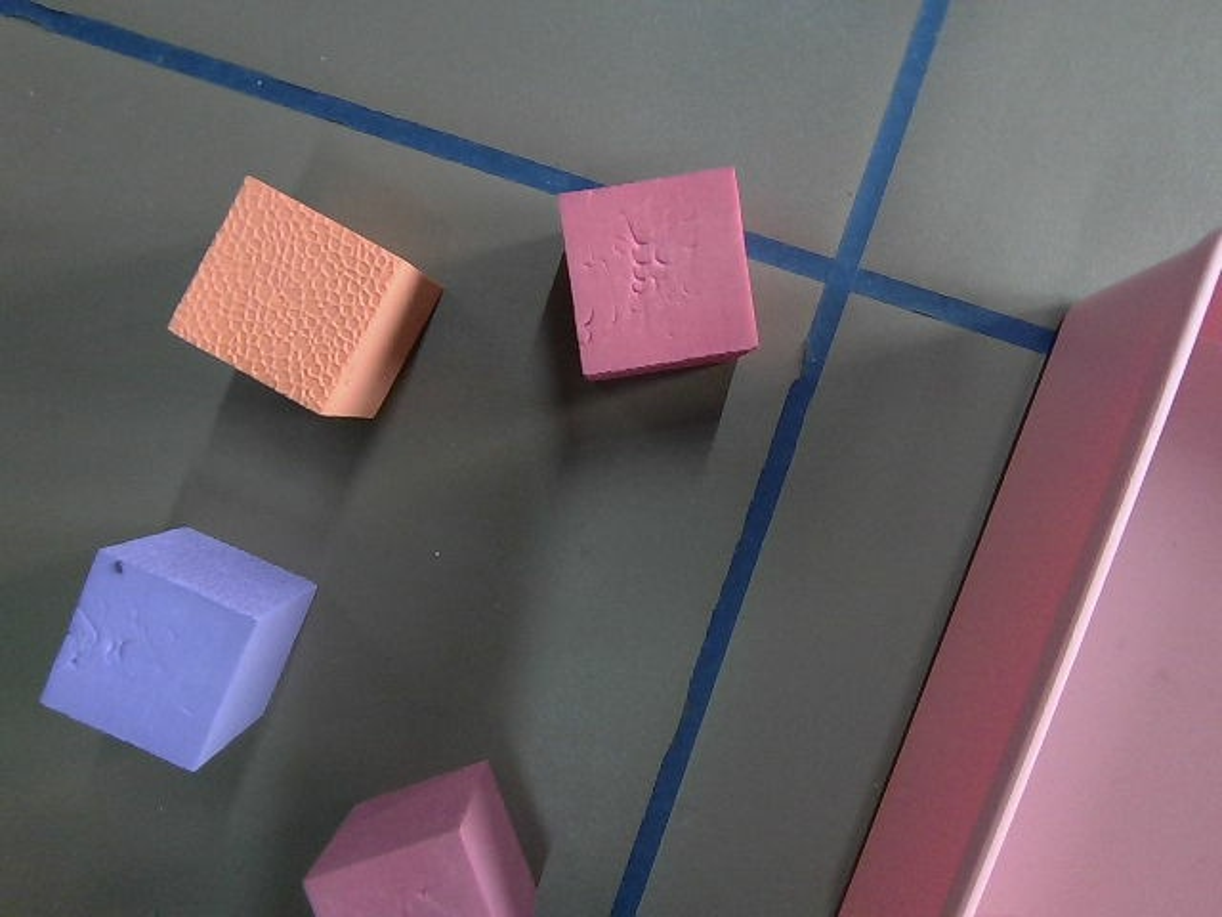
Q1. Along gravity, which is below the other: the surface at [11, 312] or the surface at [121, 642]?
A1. The surface at [11, 312]

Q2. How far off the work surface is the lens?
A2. Around 348 millimeters

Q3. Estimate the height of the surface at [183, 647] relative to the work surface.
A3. Around 53 millimeters

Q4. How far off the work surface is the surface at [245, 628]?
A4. Around 53 millimeters

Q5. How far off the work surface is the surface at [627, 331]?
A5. Around 61 millimeters

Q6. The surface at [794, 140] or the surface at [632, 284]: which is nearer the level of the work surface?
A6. The surface at [794, 140]

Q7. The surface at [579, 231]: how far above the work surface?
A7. Around 62 millimeters

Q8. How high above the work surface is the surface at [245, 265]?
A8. Around 62 millimeters

